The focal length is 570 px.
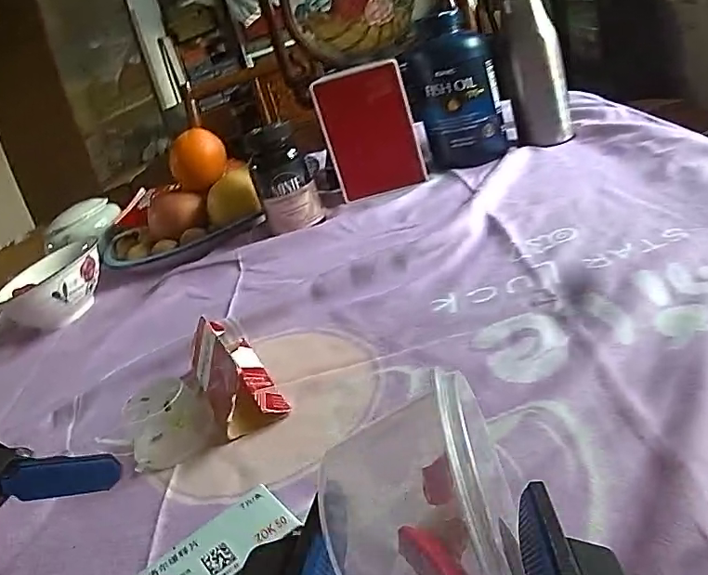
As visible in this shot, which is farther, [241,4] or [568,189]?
[241,4]

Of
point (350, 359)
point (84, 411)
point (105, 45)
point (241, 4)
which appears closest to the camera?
point (350, 359)

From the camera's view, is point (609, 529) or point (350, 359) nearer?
point (609, 529)

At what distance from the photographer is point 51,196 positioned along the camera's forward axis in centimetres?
238.7

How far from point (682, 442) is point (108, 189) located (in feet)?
8.45

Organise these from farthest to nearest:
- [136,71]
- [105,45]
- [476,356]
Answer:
[136,71] > [105,45] > [476,356]

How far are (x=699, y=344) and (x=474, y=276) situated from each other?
0.17 metres

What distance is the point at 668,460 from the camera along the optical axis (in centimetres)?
19.4

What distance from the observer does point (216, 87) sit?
140.9 cm

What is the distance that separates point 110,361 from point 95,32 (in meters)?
2.83

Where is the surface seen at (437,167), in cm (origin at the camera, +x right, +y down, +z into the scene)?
(9.4, -14.0, 65.2)

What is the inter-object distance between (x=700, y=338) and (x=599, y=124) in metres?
0.46

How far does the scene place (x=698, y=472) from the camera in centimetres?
18.2

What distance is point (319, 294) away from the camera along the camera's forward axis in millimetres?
434

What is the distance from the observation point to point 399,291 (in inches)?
15.97

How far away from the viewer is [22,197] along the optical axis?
237.2 cm

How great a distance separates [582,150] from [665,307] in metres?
0.35

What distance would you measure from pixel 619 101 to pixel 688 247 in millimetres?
1592

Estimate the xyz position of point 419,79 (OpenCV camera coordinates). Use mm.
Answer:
(67, -235, 611)

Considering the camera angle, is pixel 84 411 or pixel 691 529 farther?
pixel 84 411

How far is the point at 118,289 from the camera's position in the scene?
0.65m

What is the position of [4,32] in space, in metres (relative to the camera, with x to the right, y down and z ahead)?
(-1.612, -1.186, 2.054)

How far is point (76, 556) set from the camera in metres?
0.26
